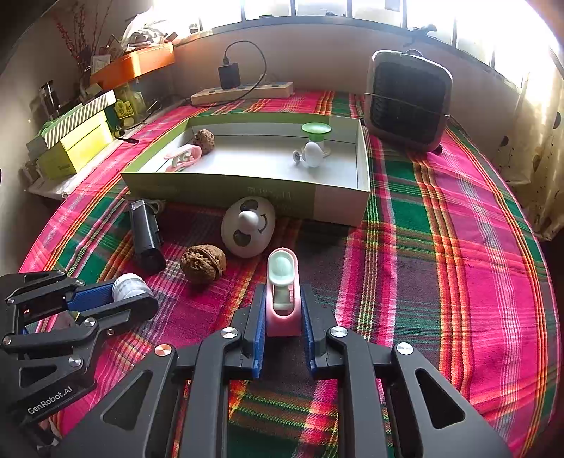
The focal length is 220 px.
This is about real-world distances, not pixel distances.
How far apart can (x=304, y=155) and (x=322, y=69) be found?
1.379 ft

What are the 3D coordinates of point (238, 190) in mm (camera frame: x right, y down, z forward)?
(-32, -36, 163)

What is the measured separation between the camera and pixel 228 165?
230 mm

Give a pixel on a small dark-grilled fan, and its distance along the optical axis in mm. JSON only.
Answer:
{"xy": [409, 100], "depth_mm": 197}

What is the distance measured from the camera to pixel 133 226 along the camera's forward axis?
5.64 inches

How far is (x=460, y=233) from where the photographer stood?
0.152 metres

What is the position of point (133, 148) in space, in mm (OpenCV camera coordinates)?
(-281, -170, 320)

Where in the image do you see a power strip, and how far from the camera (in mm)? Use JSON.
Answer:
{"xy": [241, 89], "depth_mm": 417}

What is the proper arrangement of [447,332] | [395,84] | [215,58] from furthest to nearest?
1. [215,58]
2. [395,84]
3. [447,332]

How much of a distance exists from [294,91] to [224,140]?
12.67 inches

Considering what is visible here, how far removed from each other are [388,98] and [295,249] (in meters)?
0.232

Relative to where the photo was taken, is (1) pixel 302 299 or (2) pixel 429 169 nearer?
(1) pixel 302 299

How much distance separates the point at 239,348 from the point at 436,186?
250mm

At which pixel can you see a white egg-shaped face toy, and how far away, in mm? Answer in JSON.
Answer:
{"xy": [248, 225], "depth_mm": 142}

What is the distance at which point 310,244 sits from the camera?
0.513 ft

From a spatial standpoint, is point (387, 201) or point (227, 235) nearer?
point (227, 235)

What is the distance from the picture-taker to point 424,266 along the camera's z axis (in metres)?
0.136

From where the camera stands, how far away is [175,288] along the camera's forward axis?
0.138 meters

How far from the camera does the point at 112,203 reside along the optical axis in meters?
0.213

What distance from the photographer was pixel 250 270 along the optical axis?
5.72 inches

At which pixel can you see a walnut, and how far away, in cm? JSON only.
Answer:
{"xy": [203, 262], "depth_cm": 12.5}
